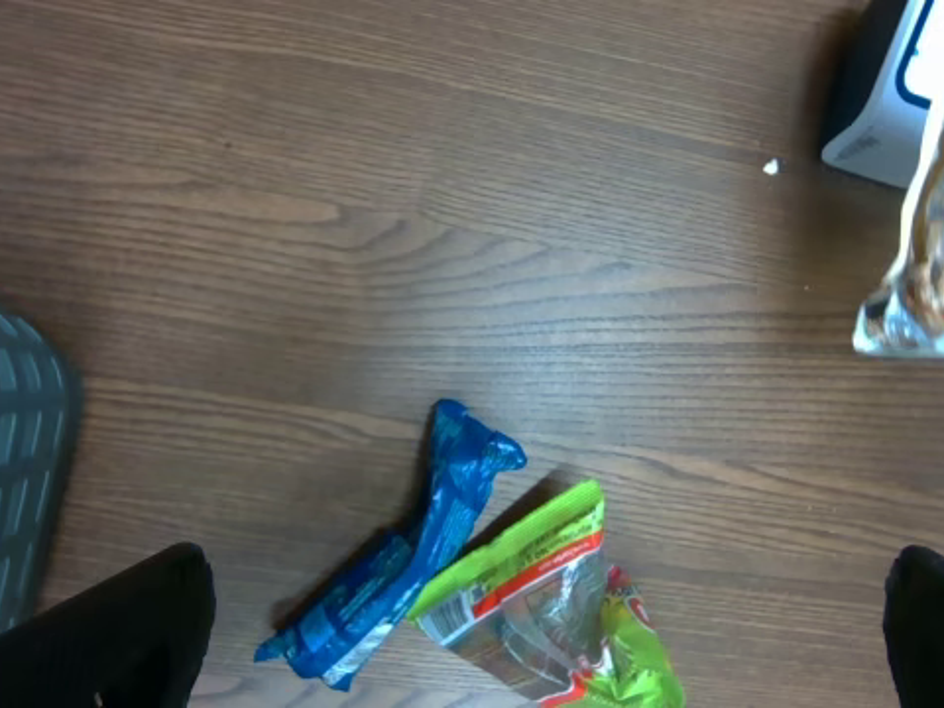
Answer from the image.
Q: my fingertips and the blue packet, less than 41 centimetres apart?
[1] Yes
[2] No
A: 1
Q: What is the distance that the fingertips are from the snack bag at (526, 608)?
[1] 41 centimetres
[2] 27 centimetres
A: 2
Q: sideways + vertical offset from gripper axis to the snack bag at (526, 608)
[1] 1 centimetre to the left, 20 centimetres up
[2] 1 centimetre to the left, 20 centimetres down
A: 2
